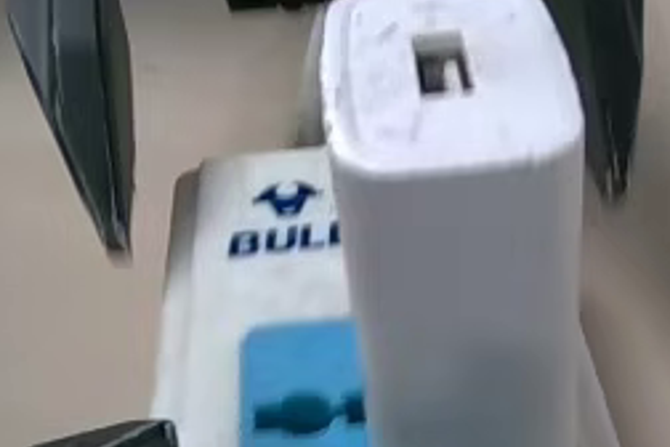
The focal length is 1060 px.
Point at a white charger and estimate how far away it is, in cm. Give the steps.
Position in the image: (453, 121)
Edge pixels: (346, 262), (577, 229)
Apparent size = sqrt((577 - 346)^2 + (262 - 229)^2) = 233 px
Physical size: about 2.1 cm
Depth = focal length * physical size / apparent size = 1060 * 2.1 / 233 = 9.6 cm
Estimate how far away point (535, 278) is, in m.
0.10
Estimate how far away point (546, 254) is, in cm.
9.6
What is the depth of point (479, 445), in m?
0.11
